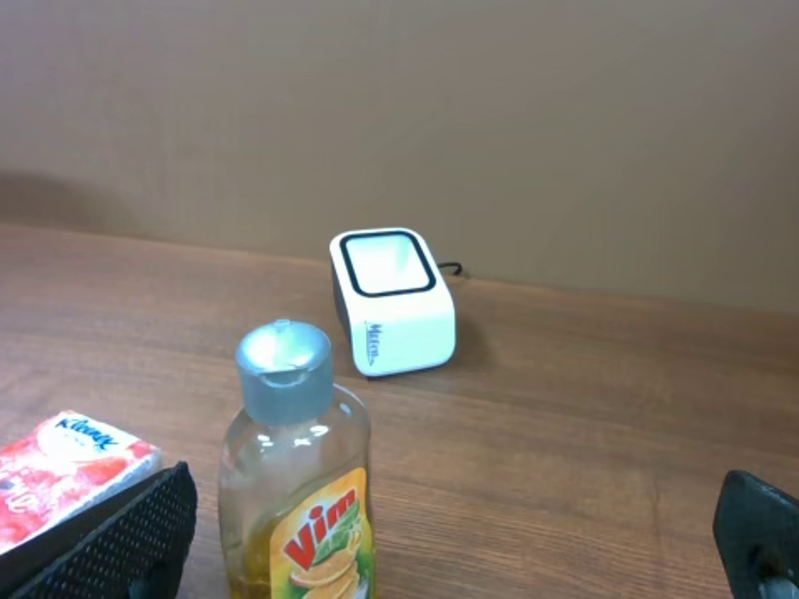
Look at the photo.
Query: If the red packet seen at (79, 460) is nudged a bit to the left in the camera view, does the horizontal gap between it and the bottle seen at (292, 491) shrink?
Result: no
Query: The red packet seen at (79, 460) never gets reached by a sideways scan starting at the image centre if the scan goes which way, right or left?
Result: right
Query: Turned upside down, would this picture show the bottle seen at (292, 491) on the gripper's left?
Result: no
